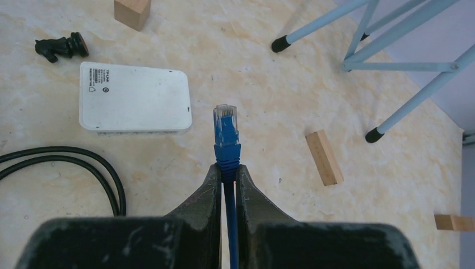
> Planning a pinch grasp on the wooden block at (317, 140): how wide is it in millimetres? No need to be exact. Number only.
27
> Quick question, how long is the wooden block at (317, 140) in millimetres? No need to be exact. Number only.
74
> Along the viewing direction, how far away is the wooden block at (317, 140) in millimetres? No need to be exact. Number only.
332
> How much distance separates the camera from the small wood block at (451, 222) in millimetres? No need to be exact. Number only.
403
